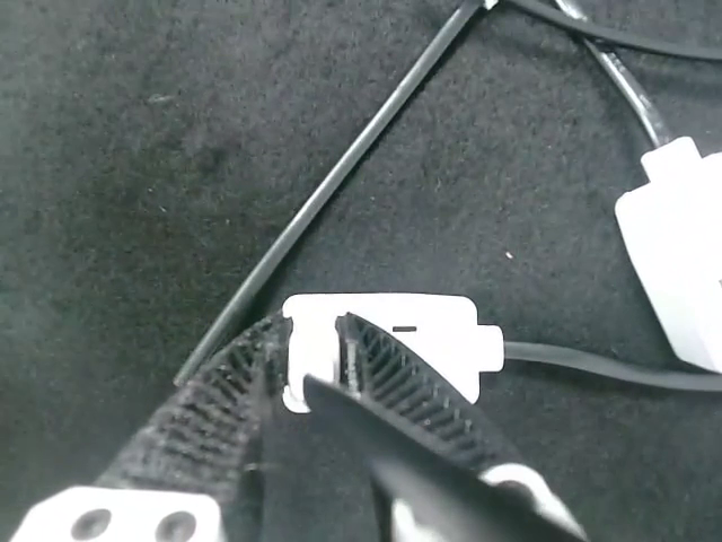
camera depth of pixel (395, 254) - 5.5 inches
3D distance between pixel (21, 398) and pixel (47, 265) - 1.5 inches
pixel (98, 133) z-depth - 5.5 inches
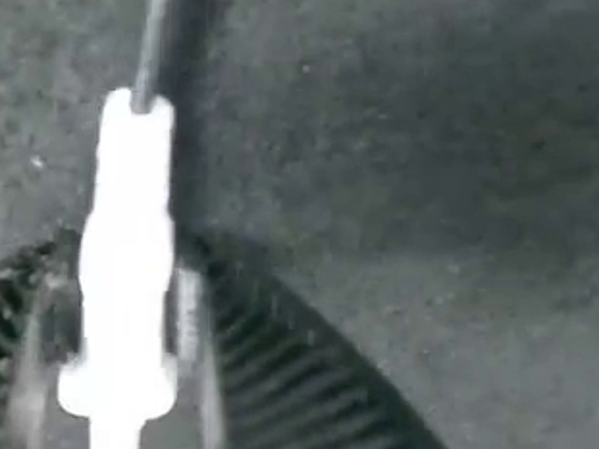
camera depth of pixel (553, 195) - 4.8 inches
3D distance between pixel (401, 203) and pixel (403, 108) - 0.6 inches
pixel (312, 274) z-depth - 5.1 inches
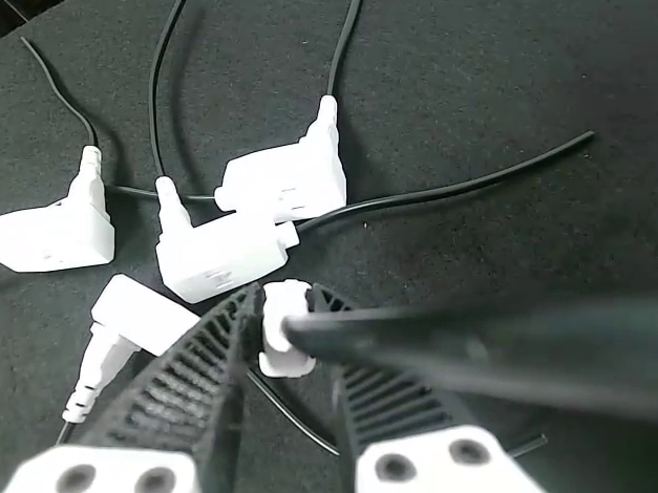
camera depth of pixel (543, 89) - 8.1 inches
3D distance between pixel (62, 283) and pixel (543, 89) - 9.4 inches
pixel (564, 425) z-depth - 6.4 inches
